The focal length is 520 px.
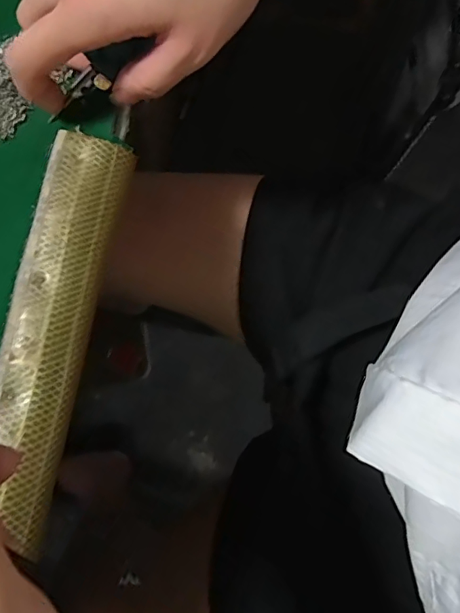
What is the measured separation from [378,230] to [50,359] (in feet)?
0.883

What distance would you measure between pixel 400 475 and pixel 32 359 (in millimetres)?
169

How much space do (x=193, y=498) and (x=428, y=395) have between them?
80.6cm

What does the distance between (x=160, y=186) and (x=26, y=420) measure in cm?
23.4

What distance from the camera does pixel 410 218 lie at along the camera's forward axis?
1.354 ft

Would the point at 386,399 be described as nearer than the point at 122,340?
Yes

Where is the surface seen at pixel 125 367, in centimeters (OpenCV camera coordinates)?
(-18.2, 9.8, 90.9)

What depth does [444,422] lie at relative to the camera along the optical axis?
0.743ft

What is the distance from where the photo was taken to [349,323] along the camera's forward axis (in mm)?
375

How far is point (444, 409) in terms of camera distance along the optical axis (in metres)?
0.227

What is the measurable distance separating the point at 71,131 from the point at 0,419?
0.141 meters

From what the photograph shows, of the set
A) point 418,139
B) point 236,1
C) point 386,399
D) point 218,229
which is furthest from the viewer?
point 418,139

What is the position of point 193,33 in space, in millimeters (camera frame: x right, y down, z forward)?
(-15, -110, 193)

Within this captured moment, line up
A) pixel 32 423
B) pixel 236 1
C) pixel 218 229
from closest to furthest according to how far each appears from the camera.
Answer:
1. pixel 236 1
2. pixel 32 423
3. pixel 218 229

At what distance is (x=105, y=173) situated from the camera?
25.1 cm

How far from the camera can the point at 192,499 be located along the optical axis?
973 millimetres

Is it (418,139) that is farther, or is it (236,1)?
(418,139)

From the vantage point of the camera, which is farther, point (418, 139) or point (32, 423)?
point (418, 139)

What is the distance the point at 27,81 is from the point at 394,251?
0.285 m

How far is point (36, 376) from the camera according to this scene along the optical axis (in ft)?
0.765

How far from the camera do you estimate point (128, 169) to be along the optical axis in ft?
0.840

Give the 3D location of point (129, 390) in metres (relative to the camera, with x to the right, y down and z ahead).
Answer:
(-0.191, 0.148, 0.994)

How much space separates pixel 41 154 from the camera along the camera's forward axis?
0.252m
